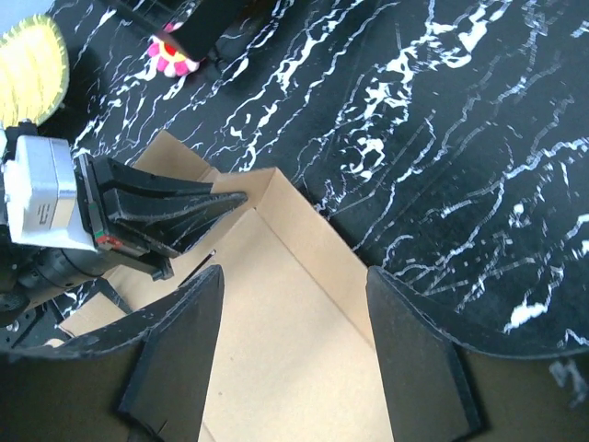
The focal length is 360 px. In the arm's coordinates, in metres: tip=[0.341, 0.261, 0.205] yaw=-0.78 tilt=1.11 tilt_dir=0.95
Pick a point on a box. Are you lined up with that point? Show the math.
Box: at (295, 375)
Where the gripper would land if it went straight down: (361, 288)
Offset right in the picture: about -0.063 m
Offset up in the picture: about -0.077 m
Picture right, in the arm's axes = (cos(yaw), sin(yaw)) = (cos(-0.78), sin(-0.78)) = (0.711, -0.703)
Picture up, in the arm's axes = (-sin(yaw), cos(yaw)) = (0.703, 0.711)
Move = offset right * picture right + offset up * picture up = -0.063 * (0.711, -0.703) + (-0.077) * (0.703, 0.711) = (-0.099, -0.010) m
New position = tip + move = (0.341, 0.261) + (-0.099, -0.010) = (0.242, 0.251) m
Distance to move = sqrt((-0.099)^2 + (-0.010)^2) = 0.100 m
Lined up (within 0.02 m)? 0.100 >= 0.02, so no
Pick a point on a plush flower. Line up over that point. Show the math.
Plush flower: at (170, 62)
Where the gripper would land if it went straight down: (361, 288)
Offset right in the picture: about -0.202 m
Offset up in the picture: about 0.260 m
Picture right, in the arm's axes = (cos(yaw), sin(yaw)) = (cos(-0.78), sin(-0.78)) = (0.711, -0.703)
Picture up, in the arm's axes = (-sin(yaw), cos(yaw)) = (0.703, 0.711)
Move = offset right * picture right + offset up * picture up = -0.202 * (0.711, -0.703) + 0.260 * (0.703, 0.711) = (0.039, 0.327) m
New position = tip + move = (0.341, 0.261) + (0.039, 0.327) = (0.380, 0.588) m
Distance to move = sqrt(0.039^2 + 0.327^2) = 0.329 m
Lined up before moving (within 0.02 m)? 0.329 >= 0.02, so no
